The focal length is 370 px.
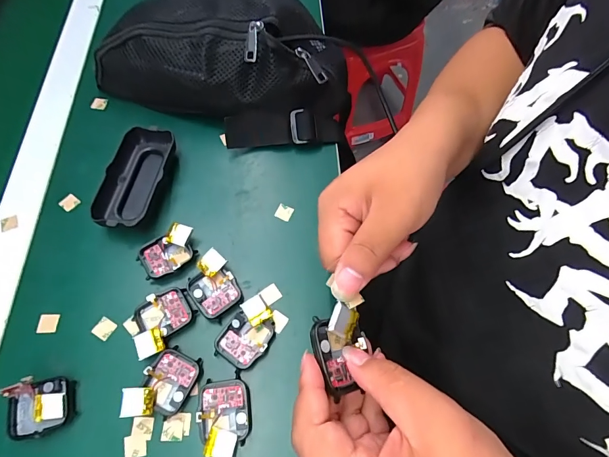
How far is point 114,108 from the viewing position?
429 millimetres

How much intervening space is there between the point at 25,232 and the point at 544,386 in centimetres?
44.6

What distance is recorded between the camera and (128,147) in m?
0.39

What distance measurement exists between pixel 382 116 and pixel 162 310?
1121 mm

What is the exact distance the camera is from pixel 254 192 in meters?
0.38

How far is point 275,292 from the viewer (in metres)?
0.33

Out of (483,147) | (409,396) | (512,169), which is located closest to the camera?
(409,396)

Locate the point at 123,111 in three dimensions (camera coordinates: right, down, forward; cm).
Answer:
(-20.9, -13.5, 42.9)

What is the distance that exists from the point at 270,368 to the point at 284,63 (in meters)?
0.29

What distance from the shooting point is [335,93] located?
40.4cm

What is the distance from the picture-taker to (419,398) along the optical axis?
0.618 ft

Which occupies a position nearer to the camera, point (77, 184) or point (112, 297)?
point (112, 297)

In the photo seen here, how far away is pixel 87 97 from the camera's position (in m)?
0.43

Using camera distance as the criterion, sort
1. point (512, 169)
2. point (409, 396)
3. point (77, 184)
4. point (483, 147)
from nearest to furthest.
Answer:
point (409, 396), point (512, 169), point (483, 147), point (77, 184)

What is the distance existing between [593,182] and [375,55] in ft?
2.97

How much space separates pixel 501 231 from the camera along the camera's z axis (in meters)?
0.28

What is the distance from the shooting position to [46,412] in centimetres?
27.4

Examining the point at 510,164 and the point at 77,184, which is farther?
the point at 77,184

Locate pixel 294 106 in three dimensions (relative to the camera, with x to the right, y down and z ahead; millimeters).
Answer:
(-10, -130, 394)

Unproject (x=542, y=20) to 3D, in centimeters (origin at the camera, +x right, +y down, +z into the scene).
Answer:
(18.9, -16.5, 29.4)

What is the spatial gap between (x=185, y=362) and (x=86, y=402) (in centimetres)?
8.2

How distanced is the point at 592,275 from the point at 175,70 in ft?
1.25
